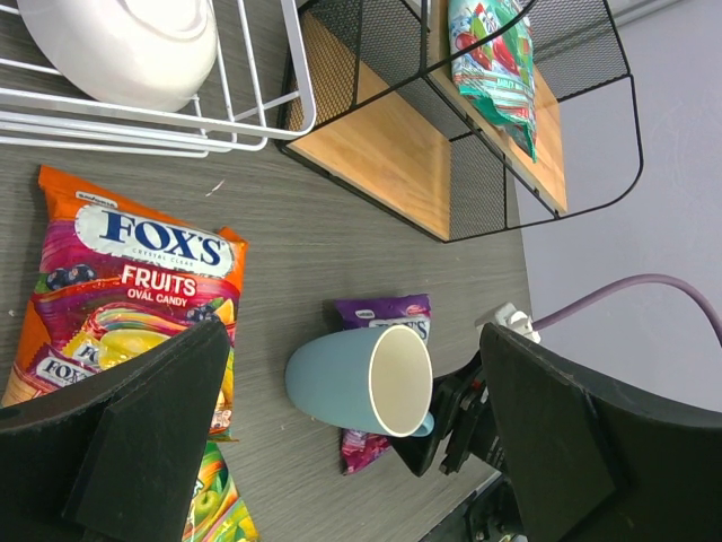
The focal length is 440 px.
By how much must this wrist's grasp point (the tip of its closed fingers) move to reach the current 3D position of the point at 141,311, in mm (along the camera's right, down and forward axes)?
(-124, 3, 105)

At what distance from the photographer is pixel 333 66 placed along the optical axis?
17.62 inches

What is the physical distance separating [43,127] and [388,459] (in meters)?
0.41

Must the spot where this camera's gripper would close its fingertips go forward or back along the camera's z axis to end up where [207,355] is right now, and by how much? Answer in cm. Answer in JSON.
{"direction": "back", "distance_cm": 2.5}

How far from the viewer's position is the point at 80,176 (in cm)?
27.3

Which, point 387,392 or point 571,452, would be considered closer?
point 571,452

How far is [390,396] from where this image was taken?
0.35m

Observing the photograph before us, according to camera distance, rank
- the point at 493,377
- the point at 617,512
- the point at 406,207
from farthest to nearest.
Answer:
the point at 406,207 → the point at 493,377 → the point at 617,512

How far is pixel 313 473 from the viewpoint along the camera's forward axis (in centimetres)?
38.6

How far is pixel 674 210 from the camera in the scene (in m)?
0.73

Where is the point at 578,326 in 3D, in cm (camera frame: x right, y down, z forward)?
(40.4, 10.0, 82.4)

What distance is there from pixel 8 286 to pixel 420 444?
32.3cm

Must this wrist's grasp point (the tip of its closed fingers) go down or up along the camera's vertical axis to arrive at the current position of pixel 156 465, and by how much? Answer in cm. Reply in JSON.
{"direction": "down", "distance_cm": 2.3}

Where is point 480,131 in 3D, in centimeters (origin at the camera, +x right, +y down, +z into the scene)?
(10.1, -12.2, 38.0)

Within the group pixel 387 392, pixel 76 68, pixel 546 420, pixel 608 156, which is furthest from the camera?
pixel 608 156

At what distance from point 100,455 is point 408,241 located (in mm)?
492

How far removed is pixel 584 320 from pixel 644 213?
0.21 m

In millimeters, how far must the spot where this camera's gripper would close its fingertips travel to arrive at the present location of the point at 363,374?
153

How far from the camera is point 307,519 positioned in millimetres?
374

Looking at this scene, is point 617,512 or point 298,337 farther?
point 298,337

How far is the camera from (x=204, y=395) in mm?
122

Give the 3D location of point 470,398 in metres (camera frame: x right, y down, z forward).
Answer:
(0.089, 0.102, 0.363)

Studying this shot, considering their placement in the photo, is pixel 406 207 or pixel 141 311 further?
pixel 406 207

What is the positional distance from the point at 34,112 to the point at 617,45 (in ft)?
1.72

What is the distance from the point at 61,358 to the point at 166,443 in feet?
0.55

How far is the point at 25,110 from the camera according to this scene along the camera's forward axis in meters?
0.25

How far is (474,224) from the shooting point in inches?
26.12
